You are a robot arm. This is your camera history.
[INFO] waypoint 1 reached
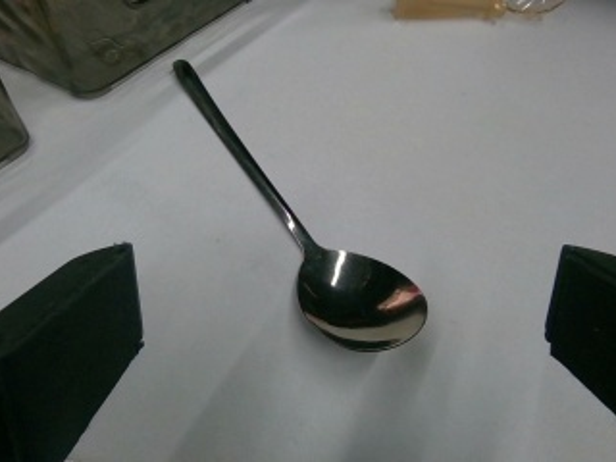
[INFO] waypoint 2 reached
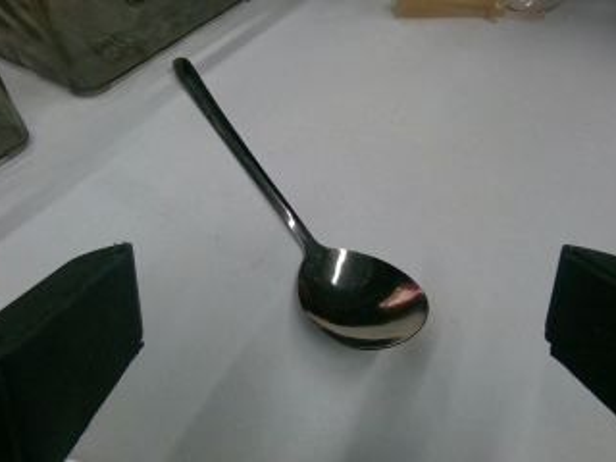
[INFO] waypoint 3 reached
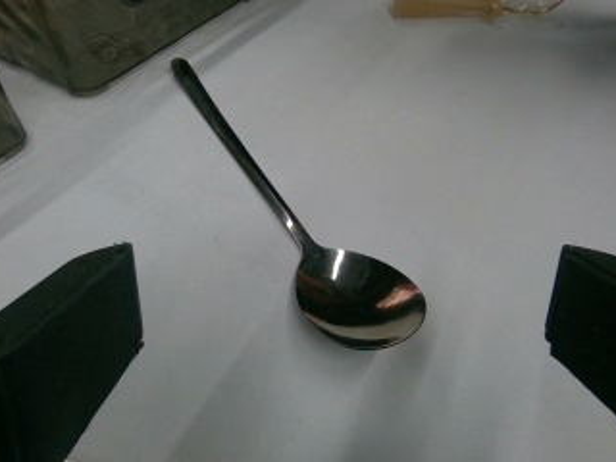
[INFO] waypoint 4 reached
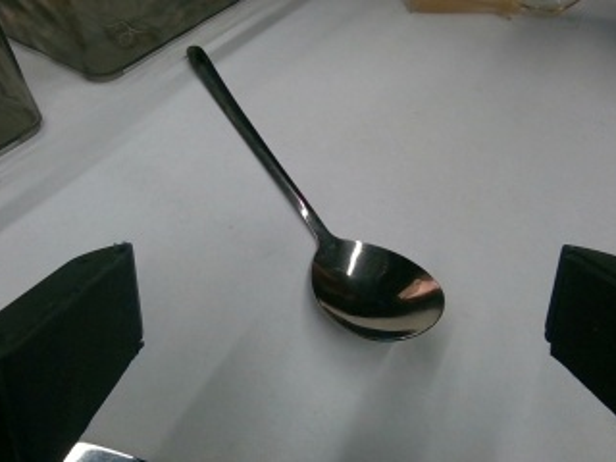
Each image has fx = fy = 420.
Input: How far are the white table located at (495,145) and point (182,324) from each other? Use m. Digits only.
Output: 0.169
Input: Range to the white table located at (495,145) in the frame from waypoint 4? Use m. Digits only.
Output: 0.207
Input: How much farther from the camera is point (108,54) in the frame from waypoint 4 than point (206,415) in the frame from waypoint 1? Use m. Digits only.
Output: 0.071
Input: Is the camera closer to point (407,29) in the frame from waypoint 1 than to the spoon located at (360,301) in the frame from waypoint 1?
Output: no
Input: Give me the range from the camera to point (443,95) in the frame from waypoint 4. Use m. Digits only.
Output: 0.228
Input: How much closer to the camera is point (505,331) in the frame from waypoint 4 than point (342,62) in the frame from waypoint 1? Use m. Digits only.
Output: 0.099
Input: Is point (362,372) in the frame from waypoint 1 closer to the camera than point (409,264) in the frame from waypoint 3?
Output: yes
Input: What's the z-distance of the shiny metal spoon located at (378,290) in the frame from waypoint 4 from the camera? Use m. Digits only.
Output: 0.134
